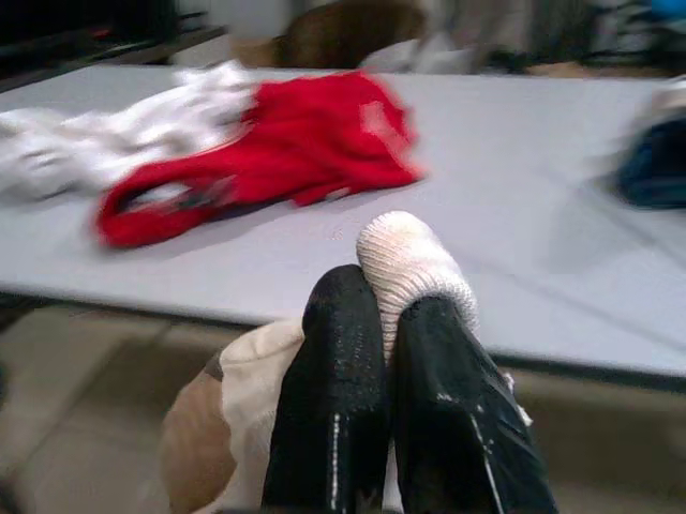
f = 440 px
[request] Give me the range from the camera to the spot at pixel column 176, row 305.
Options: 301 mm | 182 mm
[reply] 301 mm
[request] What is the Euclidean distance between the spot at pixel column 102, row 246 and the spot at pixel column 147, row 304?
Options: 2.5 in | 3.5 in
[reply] 3.5 in
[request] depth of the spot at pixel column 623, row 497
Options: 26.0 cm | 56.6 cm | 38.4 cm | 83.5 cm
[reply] 83.5 cm
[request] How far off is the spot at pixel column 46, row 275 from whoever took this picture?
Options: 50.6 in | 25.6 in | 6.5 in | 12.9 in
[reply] 12.9 in
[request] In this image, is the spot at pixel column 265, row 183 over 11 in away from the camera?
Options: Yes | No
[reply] Yes
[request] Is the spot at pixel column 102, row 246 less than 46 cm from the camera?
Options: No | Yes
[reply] Yes
